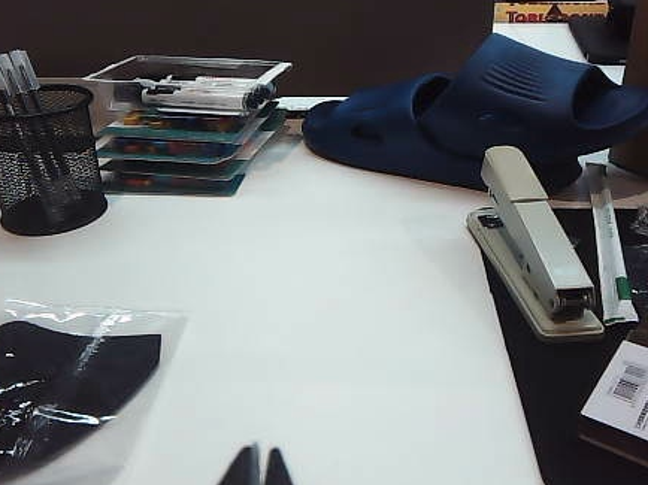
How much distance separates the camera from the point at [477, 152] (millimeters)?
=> 574
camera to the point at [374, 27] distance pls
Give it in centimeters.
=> 73.8
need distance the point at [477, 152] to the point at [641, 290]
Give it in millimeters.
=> 189
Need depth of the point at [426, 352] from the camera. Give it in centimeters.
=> 39.5
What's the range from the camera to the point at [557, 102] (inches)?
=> 21.1
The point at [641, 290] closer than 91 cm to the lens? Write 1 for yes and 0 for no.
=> 1
